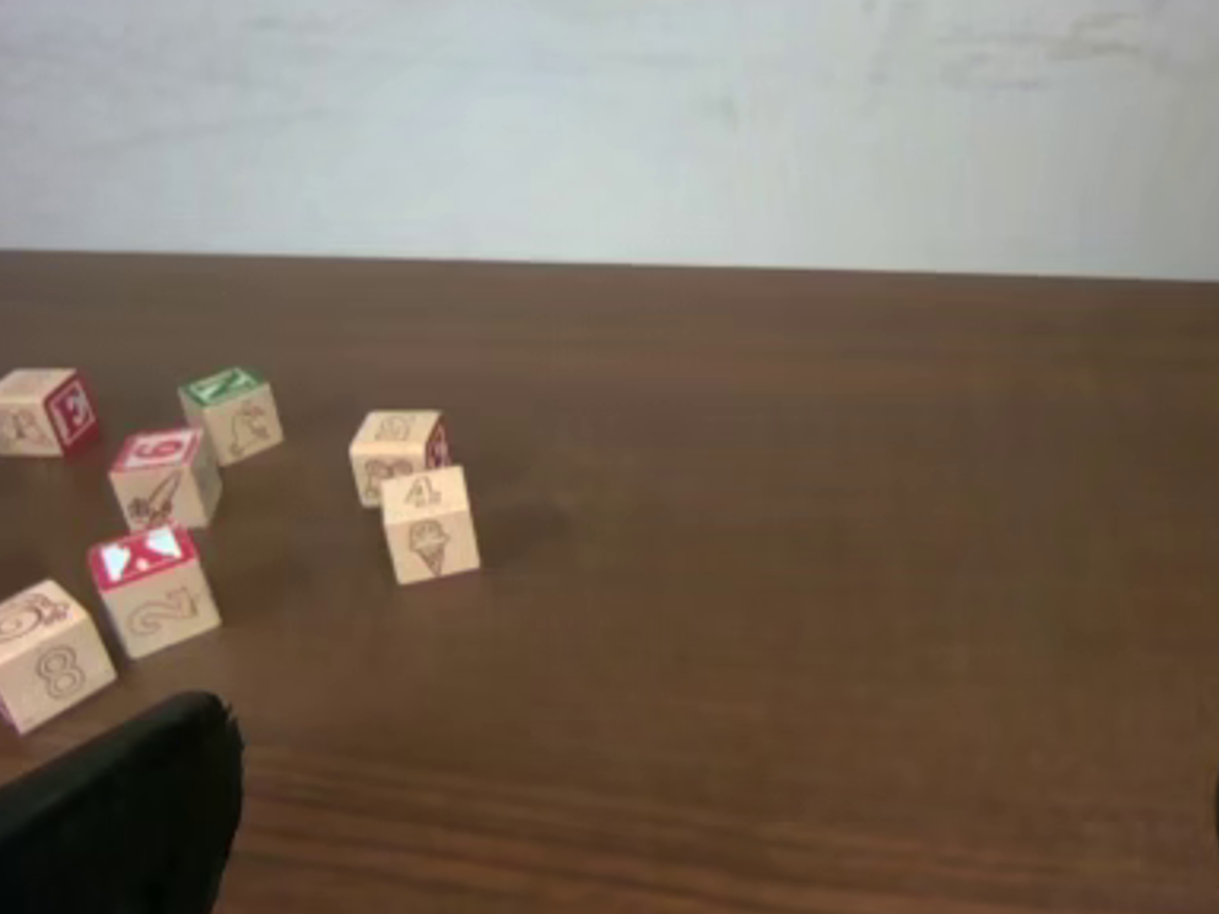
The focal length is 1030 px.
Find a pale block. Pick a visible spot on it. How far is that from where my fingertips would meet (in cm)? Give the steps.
Where the fingertips would meet: pixel (722, 752), depth ≈ 9.5 cm
Pale block: pixel (30, 642), depth ≈ 31.8 cm
Forward = object depth - fingertip depth = 31.8 - 9.5 = 22.3 cm
Right of the fingertips ≈ -21.6 cm
Down from the fingertips ≈ 4.9 cm
Distance = √(forward² + right² + down²) = √(22.3² + (-21.6)² + 4.9²) = 31.4 cm
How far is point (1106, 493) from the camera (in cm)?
42.5
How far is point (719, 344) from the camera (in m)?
0.550
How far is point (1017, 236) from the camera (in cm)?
61.2
